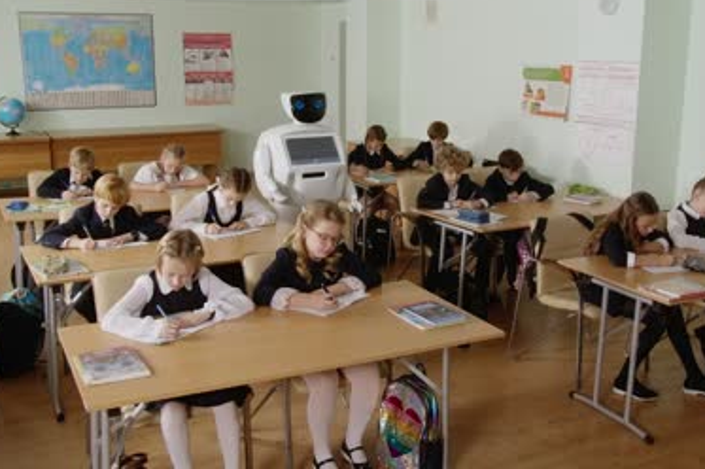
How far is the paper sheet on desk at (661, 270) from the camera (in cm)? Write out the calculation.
Edge pixels: (644, 270), (685, 269)
Real size ≈ 20.4 cm
Size in pixels = √((685 − 644)² + (270 − 269)²) = 41 px
Focal length ≈ 810 px
Depth = focal length × real size ÷ size in pixels = 810 × 20.4 ÷ 41 = 403.0 cm
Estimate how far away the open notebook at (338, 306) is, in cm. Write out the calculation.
Edge pixels: (299, 312), (366, 292)
Real size ≈ 28.7 cm
Size in pixels = √((366 − 299)² + (312 − 292)²) = 70 px
Depth = focal length × real size ÷ size in pixels = 810 × 28.7 ÷ 70 = 332.1 cm
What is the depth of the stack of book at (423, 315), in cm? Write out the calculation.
Edge pixels: (389, 309), (467, 319)
Real size ≈ 30.3 cm
Size in pixels = √((467 − 389)² + (319 − 309)²) = 79 px
Depth = focal length × real size ÷ size in pixels = 810 × 30.3 ÷ 79 = 310.7 cm
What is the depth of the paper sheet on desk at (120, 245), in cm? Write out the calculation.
Edge pixels: (97, 244), (148, 242)
Real size ≈ 26.2 cm
Size in pixels = √((148 − 97)² + (244 − 242)²) = 51 px
Depth = focal length × real size ÷ size in pixels = 810 × 26.2 ÷ 51 = 416.1 cm
